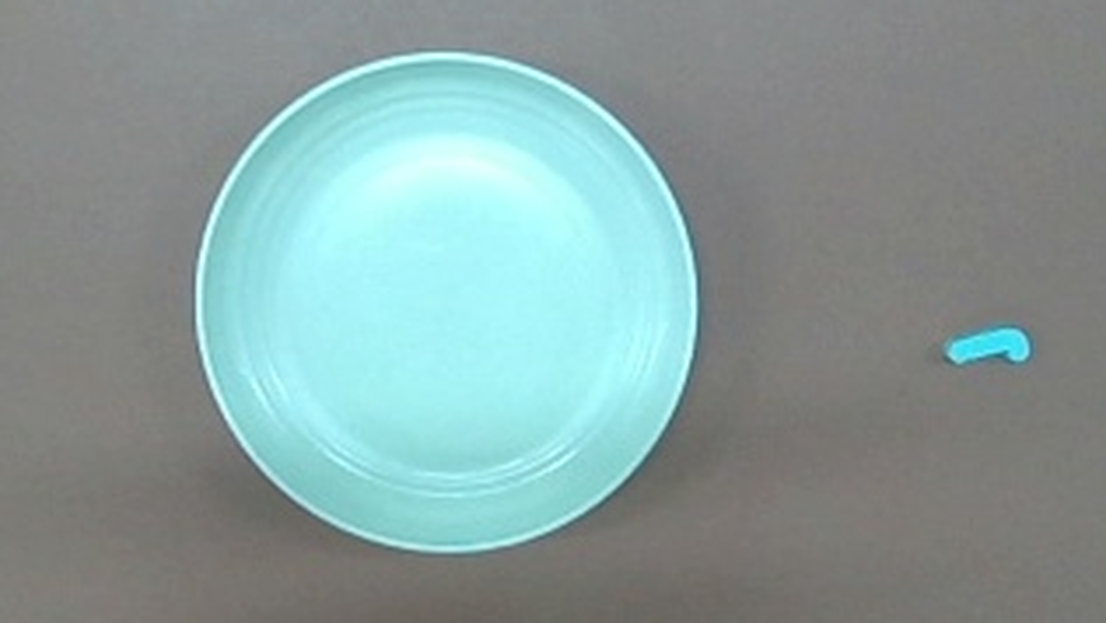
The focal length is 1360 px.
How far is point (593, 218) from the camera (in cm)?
54.2
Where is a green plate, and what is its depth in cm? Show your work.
Pixel: (449, 309)
Opposite edges: (197, 302), (694, 302)
Span in pixels = 694 - 197 = 497 px
True span ~ 19.5 cm
Distance = focal length * true span / span in pixels = 1360 * 19.5 / 497 = 53.4 cm
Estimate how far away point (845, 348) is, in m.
0.56
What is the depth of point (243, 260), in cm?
53.9
